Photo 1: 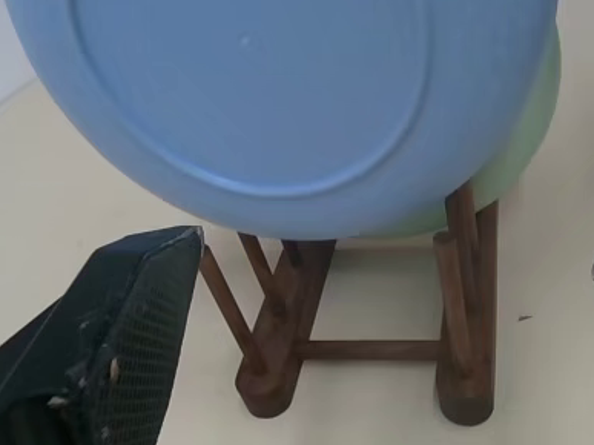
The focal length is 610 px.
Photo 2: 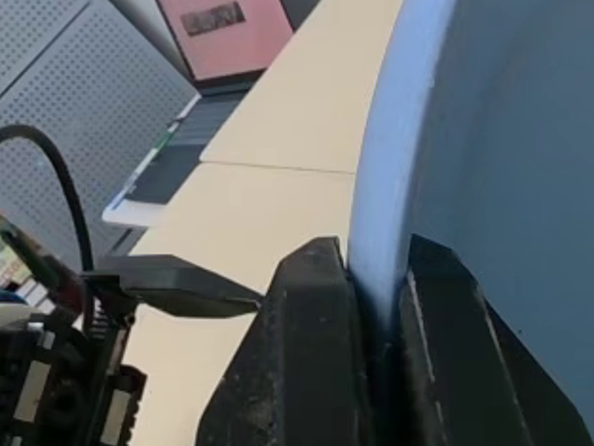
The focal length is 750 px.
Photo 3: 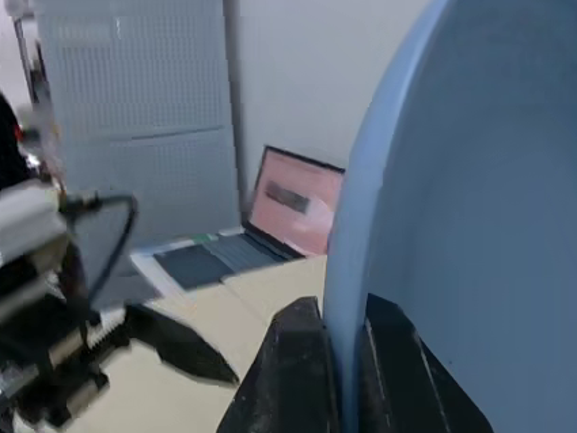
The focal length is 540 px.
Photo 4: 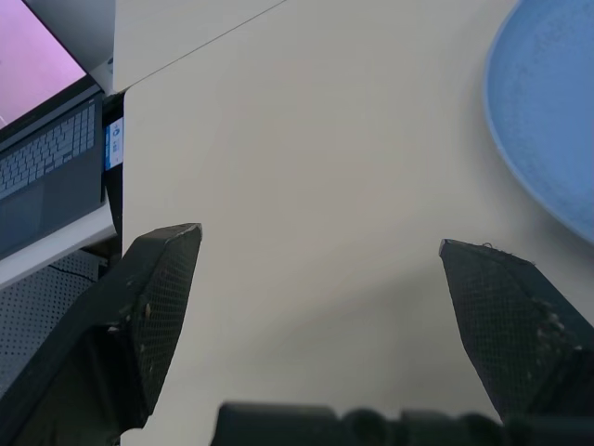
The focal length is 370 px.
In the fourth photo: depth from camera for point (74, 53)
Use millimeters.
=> 604mm.
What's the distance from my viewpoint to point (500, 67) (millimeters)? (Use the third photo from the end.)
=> 126mm.
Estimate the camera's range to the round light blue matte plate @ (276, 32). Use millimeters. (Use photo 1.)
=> 148mm.
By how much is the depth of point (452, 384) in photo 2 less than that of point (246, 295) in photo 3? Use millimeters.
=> 647mm.
